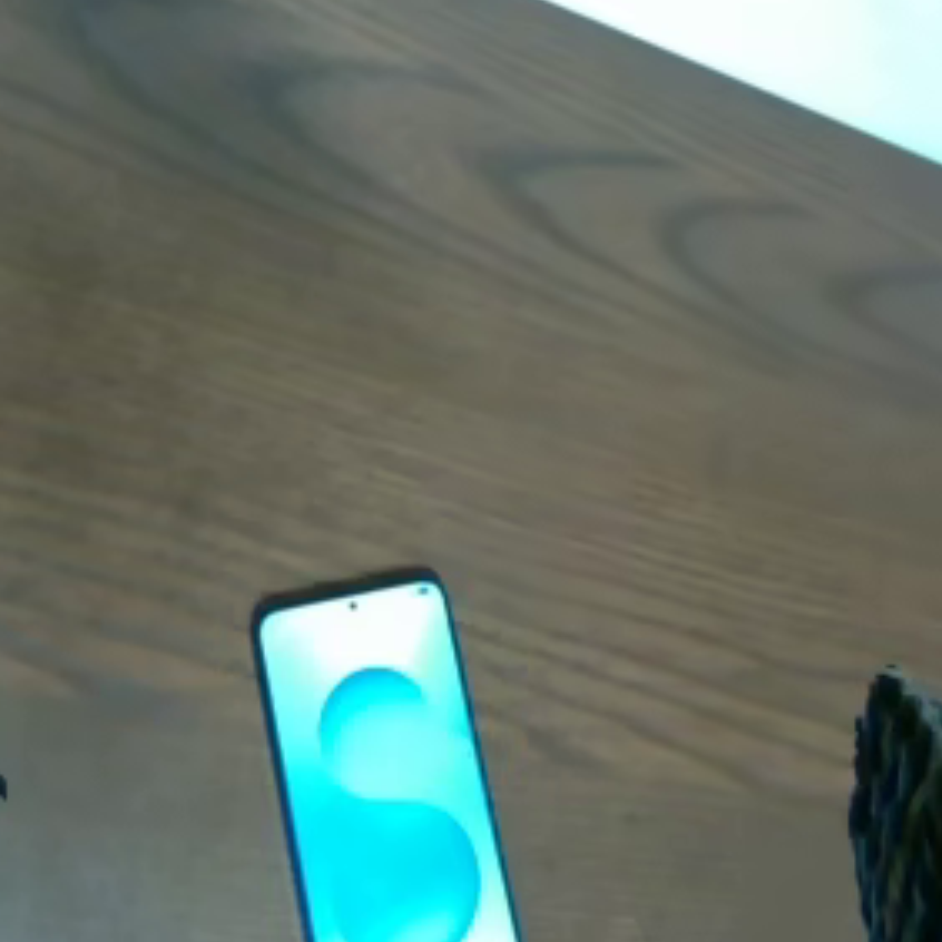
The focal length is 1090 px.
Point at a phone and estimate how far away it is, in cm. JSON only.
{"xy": [382, 823], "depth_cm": 37.7}
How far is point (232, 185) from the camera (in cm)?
43.6
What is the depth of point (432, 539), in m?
0.42
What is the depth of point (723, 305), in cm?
52.1
